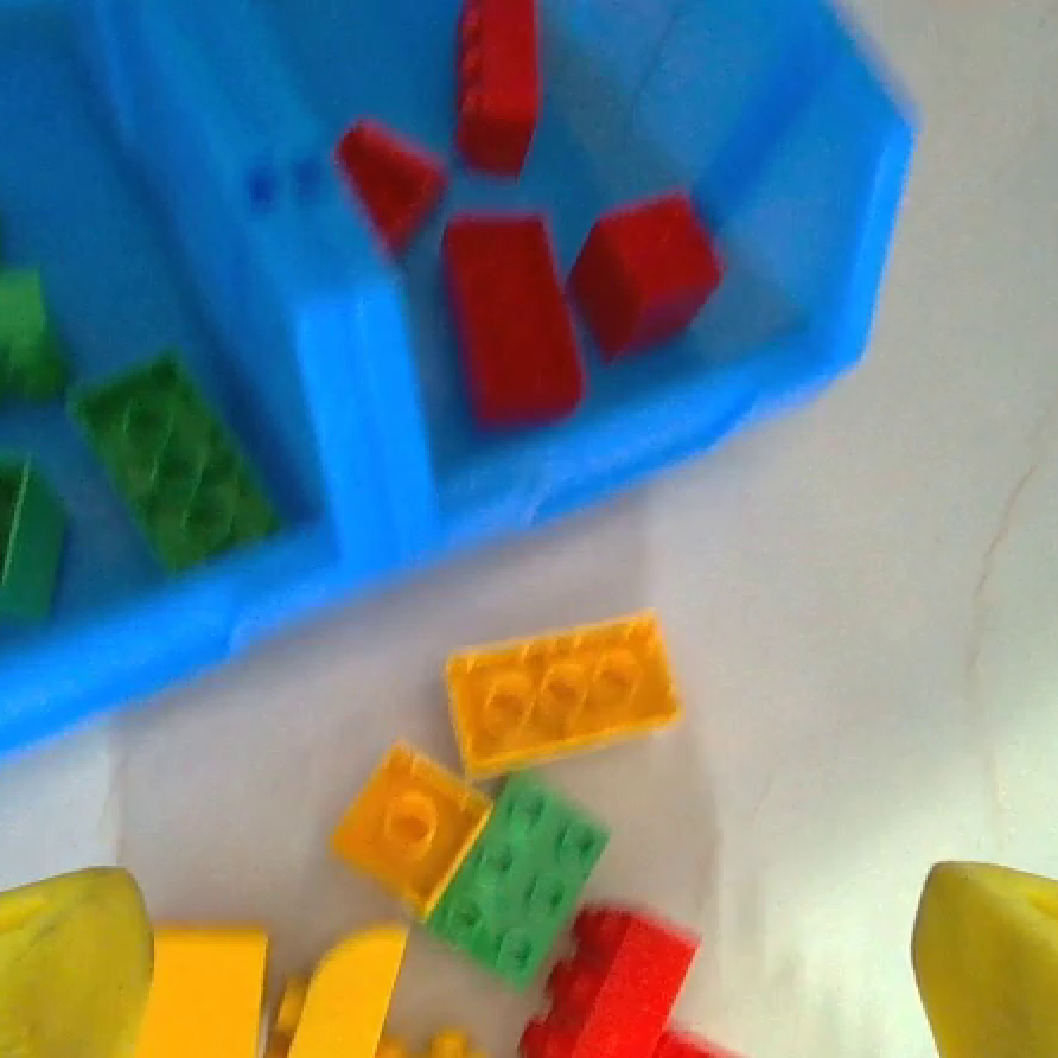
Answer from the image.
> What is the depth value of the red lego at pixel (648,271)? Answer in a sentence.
The distance between the camera and the red lego at pixel (648,271) comes out to 11.3 inches.
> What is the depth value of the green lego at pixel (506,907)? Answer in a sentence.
The distance between the camera and the green lego at pixel (506,907) comes out to 9.5 inches.
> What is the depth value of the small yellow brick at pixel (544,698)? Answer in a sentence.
The distance between the camera and the small yellow brick at pixel (544,698) comes out to 10.2 inches.
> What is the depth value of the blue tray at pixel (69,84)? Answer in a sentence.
The distance between the camera and the blue tray at pixel (69,84) comes out to 11.7 inches.
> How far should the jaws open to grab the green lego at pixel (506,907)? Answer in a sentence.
The real width of the green lego at pixel (506,907) is roughly 1.3 inches.
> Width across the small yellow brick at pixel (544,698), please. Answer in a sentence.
The width of the small yellow brick at pixel (544,698) is 1.3 inches.
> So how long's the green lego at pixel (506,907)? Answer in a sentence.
The estimate for the length of the green lego at pixel (506,907) is 1.9 inches.
